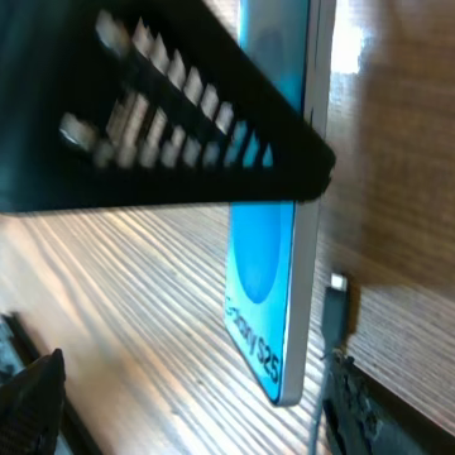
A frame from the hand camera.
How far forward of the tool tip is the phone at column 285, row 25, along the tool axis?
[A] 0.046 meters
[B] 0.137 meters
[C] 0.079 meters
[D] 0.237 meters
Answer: C
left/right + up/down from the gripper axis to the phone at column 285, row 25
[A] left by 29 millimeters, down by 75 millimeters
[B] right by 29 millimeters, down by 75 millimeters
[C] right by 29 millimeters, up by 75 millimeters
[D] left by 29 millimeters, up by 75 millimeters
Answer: C
